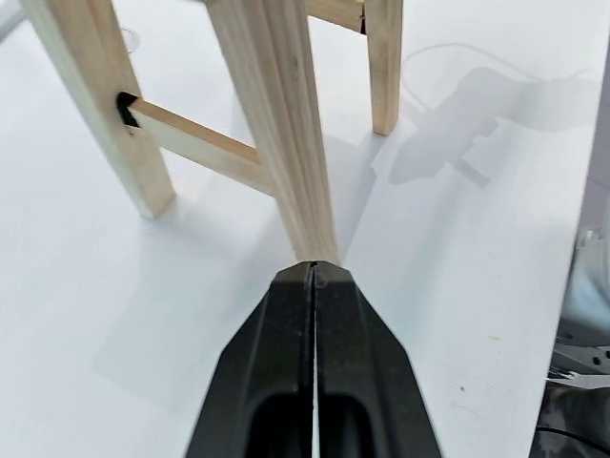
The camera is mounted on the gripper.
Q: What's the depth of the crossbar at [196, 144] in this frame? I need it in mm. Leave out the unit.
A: 174
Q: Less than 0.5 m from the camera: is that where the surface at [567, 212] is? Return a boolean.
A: true
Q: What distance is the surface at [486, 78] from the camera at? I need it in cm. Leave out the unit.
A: 35.1
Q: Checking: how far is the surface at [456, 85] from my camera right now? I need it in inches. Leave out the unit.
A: 13.6
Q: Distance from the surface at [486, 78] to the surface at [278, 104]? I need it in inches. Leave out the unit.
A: 14.3
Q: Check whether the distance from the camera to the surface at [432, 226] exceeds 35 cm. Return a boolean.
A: false
